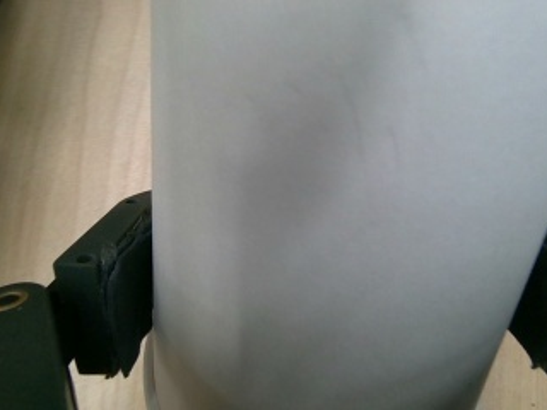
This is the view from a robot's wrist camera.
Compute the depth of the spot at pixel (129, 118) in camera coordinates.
0.151 m
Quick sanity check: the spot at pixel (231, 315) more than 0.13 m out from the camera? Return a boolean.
False
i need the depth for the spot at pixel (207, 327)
0.063 m
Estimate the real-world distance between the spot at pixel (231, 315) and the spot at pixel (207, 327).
0.006 m
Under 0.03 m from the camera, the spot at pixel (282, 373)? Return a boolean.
False
